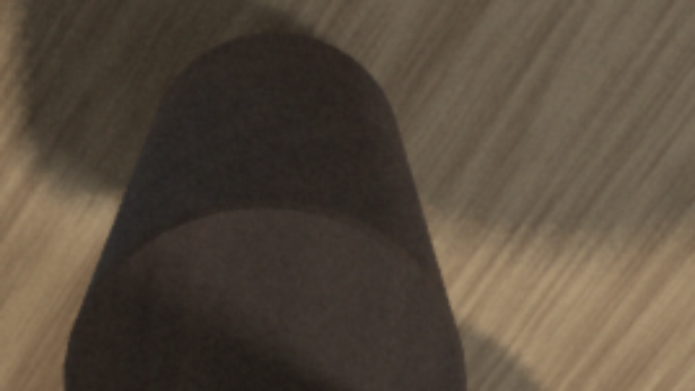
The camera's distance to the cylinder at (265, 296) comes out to 11.6 centimetres.
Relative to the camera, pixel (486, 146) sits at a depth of 19.1 centimetres.
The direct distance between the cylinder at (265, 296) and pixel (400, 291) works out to 1.2 centimetres.
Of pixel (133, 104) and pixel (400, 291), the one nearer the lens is pixel (400, 291).
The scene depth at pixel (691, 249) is 19.7 centimetres.
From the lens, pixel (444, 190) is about 19.3 centimetres away.
